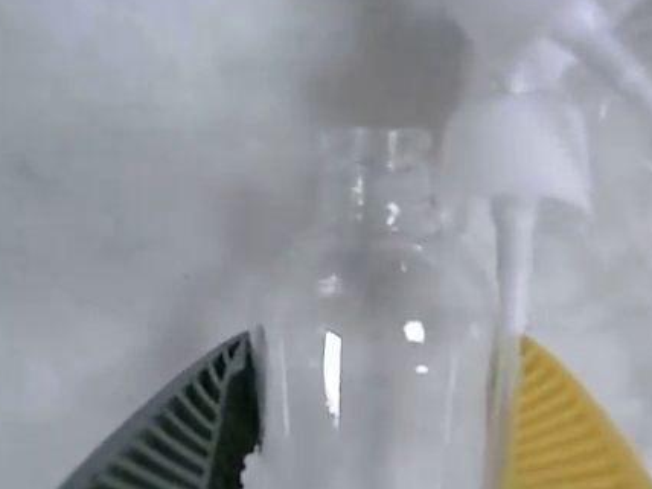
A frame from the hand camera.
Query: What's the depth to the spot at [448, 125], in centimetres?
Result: Roughly 12.6 cm.
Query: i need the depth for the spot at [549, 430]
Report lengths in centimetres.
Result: Roughly 10.1 cm.
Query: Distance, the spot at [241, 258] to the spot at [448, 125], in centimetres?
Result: Roughly 4.6 cm.
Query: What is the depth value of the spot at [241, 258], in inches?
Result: Roughly 5.2 in.
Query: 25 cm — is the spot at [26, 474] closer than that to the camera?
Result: Yes.
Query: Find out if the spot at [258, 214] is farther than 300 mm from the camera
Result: No.
